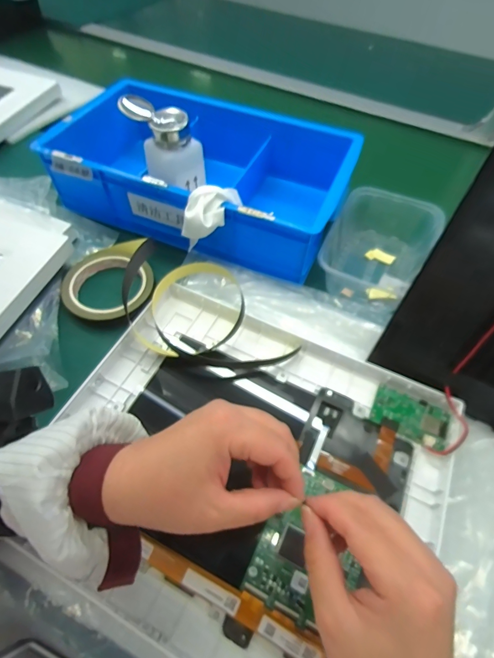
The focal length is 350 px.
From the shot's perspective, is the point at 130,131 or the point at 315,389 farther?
the point at 130,131

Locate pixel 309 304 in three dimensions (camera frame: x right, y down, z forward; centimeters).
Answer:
(6.6, -2.5, 37.2)

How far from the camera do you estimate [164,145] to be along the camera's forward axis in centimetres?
36.2

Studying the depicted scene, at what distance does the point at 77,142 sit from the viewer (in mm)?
448

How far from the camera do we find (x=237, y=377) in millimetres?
327

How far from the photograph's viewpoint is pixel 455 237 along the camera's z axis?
24.8cm

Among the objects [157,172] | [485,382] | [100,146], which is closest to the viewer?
[485,382]

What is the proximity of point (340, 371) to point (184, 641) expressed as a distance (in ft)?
0.776

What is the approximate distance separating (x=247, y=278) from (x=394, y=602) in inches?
11.90

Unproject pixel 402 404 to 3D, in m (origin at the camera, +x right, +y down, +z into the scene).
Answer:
(0.140, 0.068, 0.317)

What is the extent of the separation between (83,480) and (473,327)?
291 mm

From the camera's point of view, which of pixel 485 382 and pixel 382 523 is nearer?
pixel 382 523

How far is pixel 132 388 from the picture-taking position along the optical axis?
0.320 meters

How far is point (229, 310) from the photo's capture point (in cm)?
36.2

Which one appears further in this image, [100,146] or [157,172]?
[100,146]

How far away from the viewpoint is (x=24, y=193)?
451 mm

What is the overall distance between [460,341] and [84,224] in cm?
43.0

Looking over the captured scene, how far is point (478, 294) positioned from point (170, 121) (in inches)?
12.59

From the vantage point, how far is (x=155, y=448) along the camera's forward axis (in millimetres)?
183

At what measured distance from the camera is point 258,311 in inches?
14.44

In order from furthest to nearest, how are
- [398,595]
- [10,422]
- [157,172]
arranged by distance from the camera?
1. [157,172]
2. [10,422]
3. [398,595]

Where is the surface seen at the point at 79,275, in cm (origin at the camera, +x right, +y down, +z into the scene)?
(-19.1, -6.0, 39.6)

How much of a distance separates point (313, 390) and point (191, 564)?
169 mm
